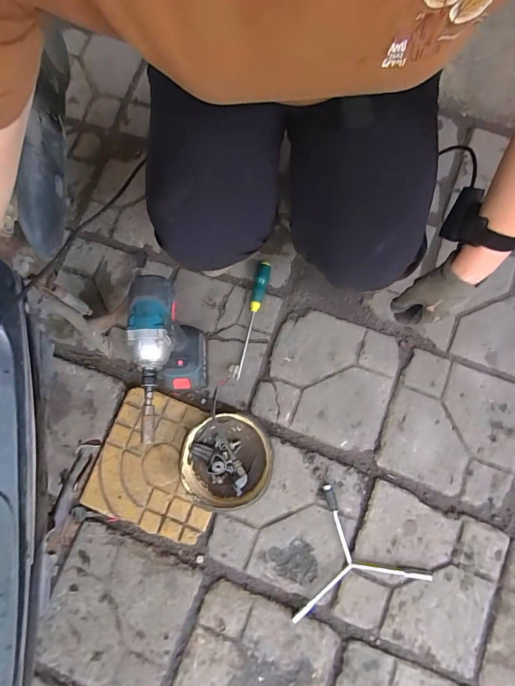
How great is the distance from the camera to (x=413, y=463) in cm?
64.5

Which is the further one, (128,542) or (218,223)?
(128,542)

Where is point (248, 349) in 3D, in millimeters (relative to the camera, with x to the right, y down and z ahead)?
(-17, 13, 712)

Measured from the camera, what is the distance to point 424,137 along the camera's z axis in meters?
0.399

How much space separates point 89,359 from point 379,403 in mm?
588

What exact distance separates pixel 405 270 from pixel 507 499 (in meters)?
0.492

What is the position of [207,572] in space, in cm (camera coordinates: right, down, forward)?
(-9.0, 41.2, 63.3)

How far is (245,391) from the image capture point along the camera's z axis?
70.0 centimetres

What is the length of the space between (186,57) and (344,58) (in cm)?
11.1

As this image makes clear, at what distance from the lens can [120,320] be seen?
0.715 m

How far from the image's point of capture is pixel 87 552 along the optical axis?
2.094 ft

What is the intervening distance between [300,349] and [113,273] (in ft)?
1.408

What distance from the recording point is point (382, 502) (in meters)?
0.630

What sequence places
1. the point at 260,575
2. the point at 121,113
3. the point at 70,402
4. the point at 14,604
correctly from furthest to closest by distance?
the point at 121,113 → the point at 70,402 → the point at 260,575 → the point at 14,604

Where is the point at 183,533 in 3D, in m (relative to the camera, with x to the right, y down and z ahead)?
(-0.134, 0.347, 0.642)

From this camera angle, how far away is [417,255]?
1.419 ft

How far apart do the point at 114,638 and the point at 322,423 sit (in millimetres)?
515

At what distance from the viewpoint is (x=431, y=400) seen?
66.4 centimetres

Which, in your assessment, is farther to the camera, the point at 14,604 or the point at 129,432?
the point at 129,432

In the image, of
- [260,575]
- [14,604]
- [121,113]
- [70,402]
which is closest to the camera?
[14,604]

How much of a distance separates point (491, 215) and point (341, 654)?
2.325 feet

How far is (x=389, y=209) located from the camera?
1.258ft
